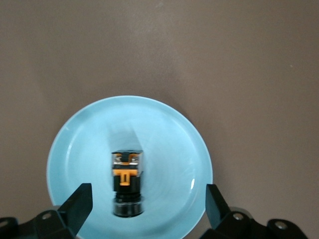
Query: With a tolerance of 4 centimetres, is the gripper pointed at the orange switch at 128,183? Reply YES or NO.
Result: YES
